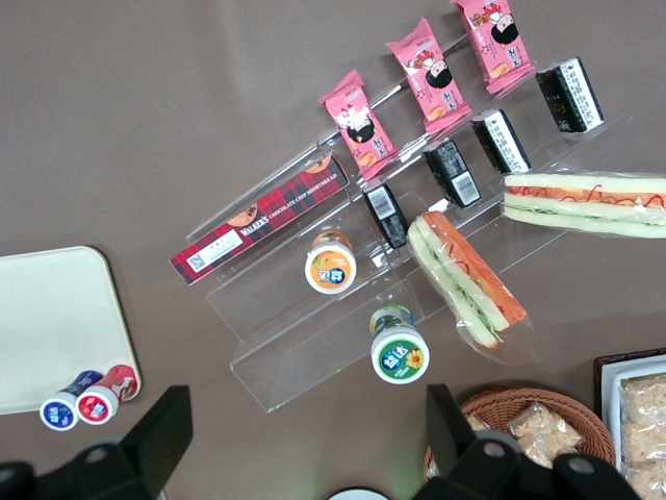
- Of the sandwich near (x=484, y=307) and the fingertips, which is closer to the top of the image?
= the sandwich near (x=484, y=307)
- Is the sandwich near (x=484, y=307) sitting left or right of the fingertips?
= right
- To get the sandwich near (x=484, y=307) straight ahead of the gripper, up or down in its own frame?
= down
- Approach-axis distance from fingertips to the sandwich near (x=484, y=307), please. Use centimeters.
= 21.0
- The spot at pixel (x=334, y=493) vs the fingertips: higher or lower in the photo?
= lower
